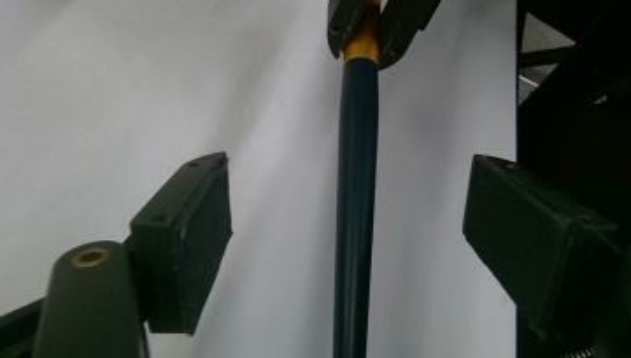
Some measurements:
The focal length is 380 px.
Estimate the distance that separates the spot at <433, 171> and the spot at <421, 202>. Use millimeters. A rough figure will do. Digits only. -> 22
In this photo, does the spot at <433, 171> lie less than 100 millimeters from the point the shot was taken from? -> No.
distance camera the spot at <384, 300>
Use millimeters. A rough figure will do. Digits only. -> 174
